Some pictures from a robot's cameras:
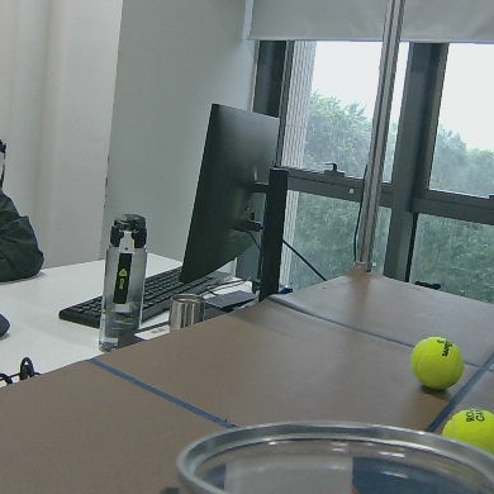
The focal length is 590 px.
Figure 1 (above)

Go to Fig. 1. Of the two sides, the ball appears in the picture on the right.
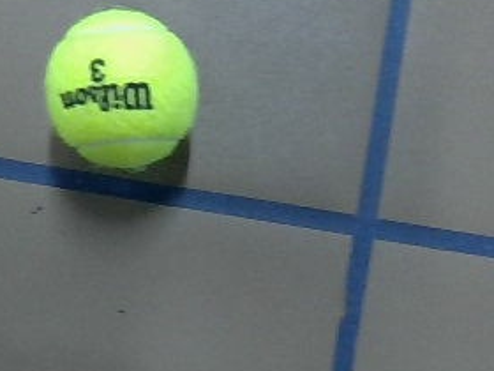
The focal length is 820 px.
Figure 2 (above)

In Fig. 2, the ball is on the left.
